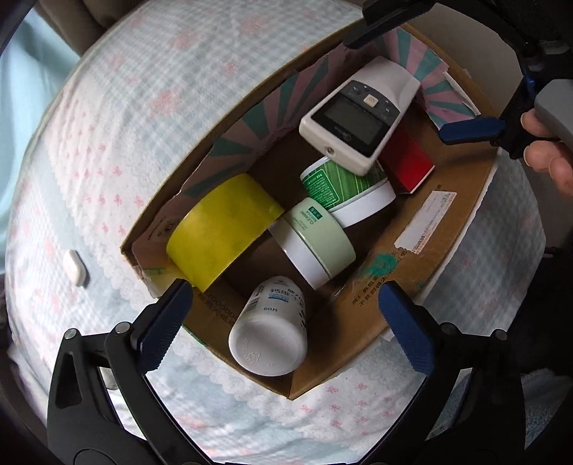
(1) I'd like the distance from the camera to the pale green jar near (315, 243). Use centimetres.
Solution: 15.4
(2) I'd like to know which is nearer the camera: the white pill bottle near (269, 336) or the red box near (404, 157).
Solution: white pill bottle
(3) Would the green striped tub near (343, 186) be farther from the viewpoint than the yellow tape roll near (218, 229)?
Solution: yes
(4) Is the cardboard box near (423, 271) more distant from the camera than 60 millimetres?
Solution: yes
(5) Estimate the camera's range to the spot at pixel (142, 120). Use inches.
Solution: 8.9
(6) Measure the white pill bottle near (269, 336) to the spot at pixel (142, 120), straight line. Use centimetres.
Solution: 29.3
